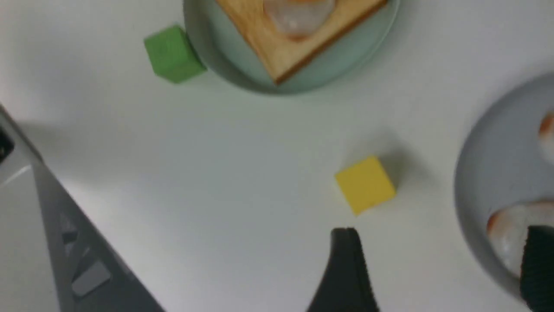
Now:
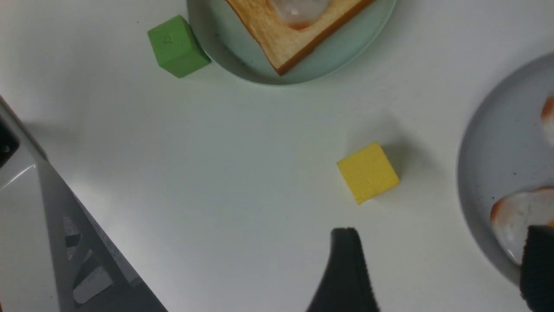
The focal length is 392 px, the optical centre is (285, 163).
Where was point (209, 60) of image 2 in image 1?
[205, 68]
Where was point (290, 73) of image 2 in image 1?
[287, 83]
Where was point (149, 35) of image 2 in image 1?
[145, 43]
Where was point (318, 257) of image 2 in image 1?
[315, 267]
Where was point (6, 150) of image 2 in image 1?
[1, 151]
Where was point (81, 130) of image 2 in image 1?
[77, 136]
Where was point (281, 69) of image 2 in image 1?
[278, 80]
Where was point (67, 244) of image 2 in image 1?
[65, 241]
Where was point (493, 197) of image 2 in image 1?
[490, 208]
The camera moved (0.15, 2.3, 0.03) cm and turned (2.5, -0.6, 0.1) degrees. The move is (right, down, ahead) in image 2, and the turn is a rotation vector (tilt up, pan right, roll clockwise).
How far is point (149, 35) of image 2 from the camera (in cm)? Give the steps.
Match in image 1: (145, 43)
Lens distortion: small
Corrected for the turn = (145, 43) rotated by (-2.5, 0.6, -0.1) degrees = (151, 62)
Shift in y = 62 − 35 = 27 px
Pixels from centre = 62 − 163 = -101 px
Depth = (focal length × move down − pixels from centre × move ahead) ÷ shift = (392 × 2.3 − (-101) × 0.03) ÷ 27 = (901.6 − (-3.03)) ÷ 27 = 904.63 ÷ 27 = 33.5 cm
